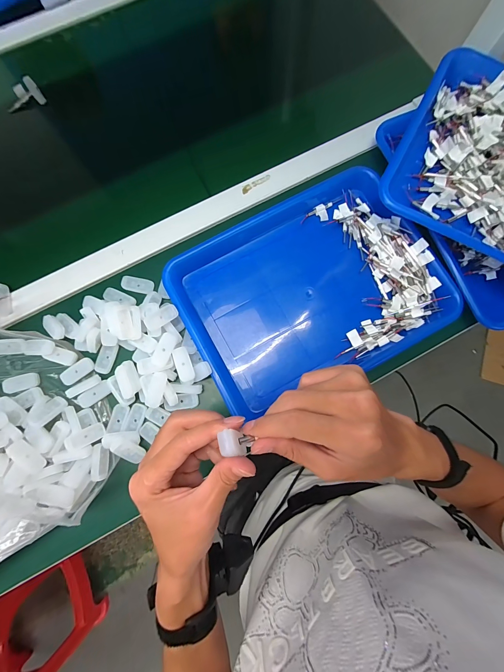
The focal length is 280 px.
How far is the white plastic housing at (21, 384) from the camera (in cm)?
35.7
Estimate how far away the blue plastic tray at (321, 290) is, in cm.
36.8
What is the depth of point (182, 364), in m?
0.33
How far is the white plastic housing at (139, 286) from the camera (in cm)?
37.7
